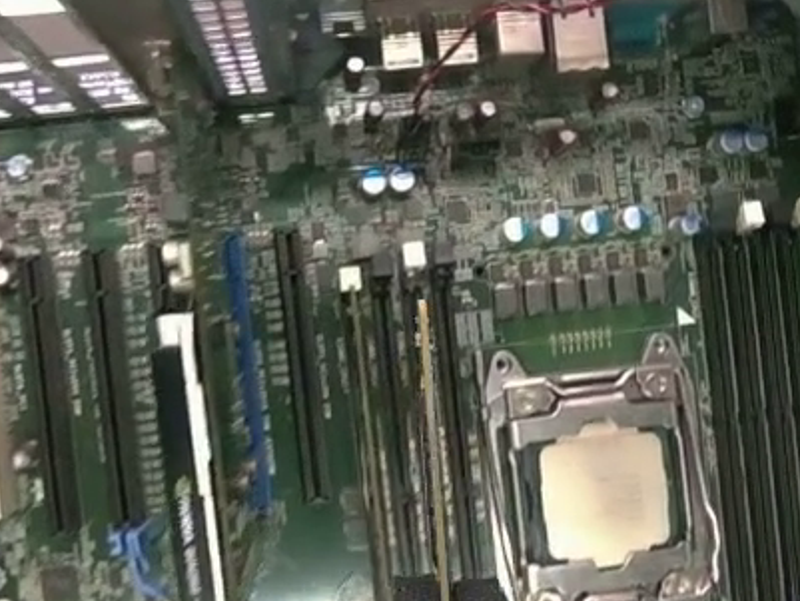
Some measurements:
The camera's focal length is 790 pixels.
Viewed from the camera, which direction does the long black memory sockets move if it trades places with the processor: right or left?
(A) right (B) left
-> (A) right
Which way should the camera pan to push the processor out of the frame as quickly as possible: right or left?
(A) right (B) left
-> (B) left
